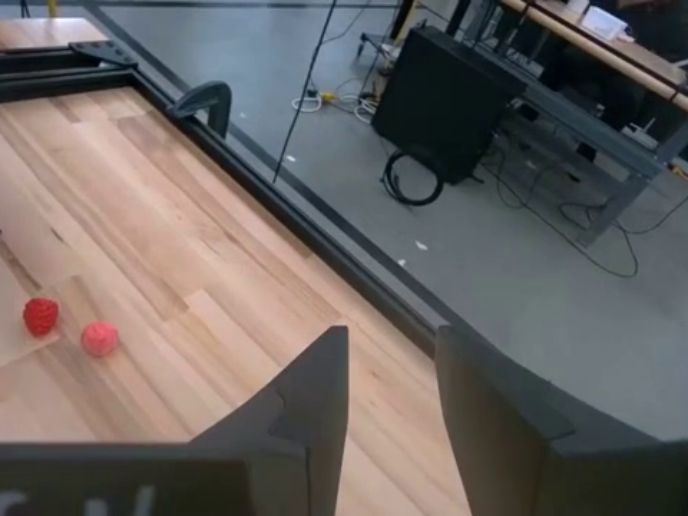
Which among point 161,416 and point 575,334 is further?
point 575,334

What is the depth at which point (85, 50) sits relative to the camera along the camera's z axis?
60.3 cm

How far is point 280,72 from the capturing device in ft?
8.96

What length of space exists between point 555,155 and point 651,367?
1.34m

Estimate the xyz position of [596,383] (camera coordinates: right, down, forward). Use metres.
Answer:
(0.992, 0.492, 1.779)

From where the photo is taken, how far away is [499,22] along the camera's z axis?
8.262 ft

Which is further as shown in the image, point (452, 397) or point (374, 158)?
point (374, 158)

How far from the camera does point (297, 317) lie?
1.479 feet

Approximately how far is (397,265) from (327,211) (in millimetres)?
377

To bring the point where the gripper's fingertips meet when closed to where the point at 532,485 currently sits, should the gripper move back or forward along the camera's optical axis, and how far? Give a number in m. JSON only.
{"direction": "back", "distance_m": 0.048}

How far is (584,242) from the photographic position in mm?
2519

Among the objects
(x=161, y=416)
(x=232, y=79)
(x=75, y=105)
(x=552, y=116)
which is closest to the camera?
(x=161, y=416)

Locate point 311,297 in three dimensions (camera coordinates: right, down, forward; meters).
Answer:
(-0.033, 0.040, 0.475)

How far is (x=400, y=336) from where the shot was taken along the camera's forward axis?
480 millimetres

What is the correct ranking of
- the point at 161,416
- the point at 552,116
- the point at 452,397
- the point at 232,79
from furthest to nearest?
the point at 232,79 → the point at 552,116 → the point at 161,416 → the point at 452,397

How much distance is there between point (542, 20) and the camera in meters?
2.16

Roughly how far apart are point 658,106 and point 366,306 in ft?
7.84

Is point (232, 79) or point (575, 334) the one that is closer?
point (575, 334)

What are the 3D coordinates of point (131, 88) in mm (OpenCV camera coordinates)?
(-281, -225, 617)

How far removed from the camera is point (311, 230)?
525mm

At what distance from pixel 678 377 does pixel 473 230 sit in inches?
43.58

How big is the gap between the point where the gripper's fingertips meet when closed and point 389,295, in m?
0.39

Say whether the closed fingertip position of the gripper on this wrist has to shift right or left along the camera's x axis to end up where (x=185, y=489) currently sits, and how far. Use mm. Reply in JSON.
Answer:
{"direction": "left", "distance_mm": 25}

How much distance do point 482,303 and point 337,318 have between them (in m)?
1.53

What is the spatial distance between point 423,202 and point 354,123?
694 millimetres

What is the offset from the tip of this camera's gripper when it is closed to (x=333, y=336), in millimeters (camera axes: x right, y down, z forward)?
(-15, -2, -10)

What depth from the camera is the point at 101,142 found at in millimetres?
526
